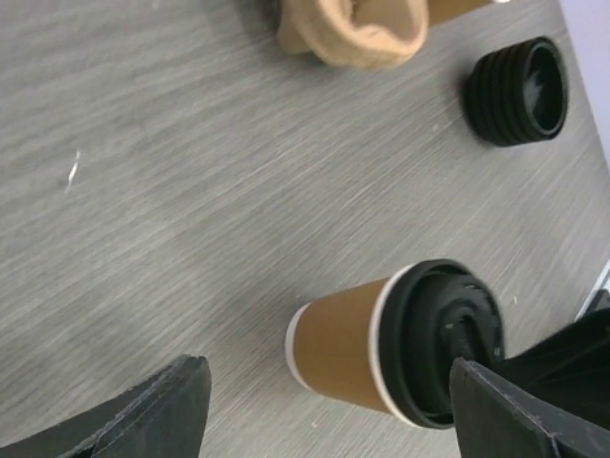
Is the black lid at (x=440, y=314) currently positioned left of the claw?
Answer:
No.
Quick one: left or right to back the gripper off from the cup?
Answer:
Left.
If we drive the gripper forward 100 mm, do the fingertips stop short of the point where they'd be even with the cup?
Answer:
No.
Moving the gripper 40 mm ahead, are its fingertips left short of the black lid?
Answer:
Yes.
